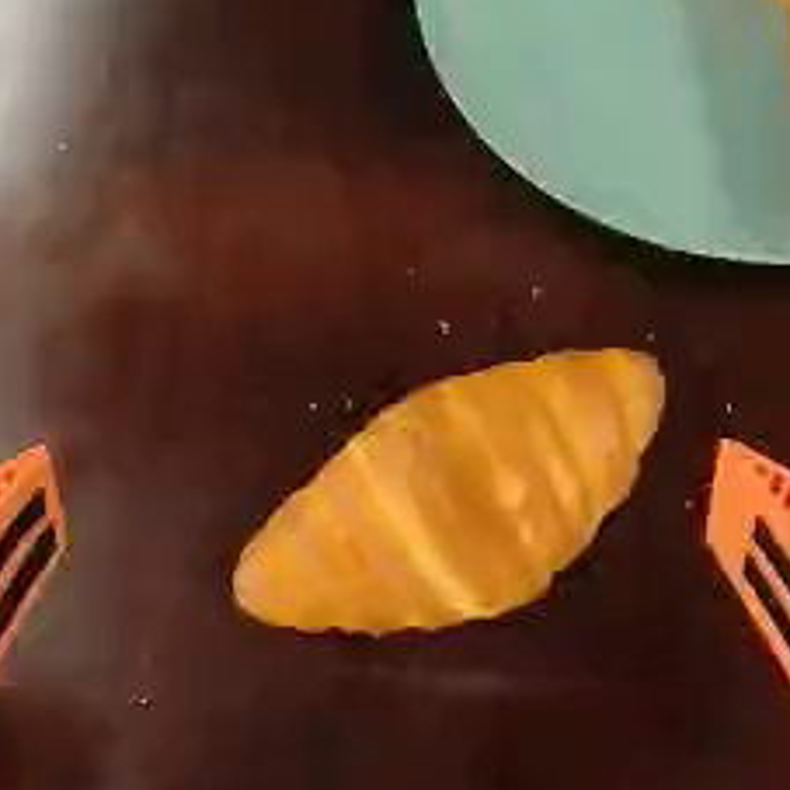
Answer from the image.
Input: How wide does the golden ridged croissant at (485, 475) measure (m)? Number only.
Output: 0.066
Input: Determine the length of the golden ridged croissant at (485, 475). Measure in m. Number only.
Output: 0.121
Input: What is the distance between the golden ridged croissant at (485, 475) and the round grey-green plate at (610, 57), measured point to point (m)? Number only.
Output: 0.169
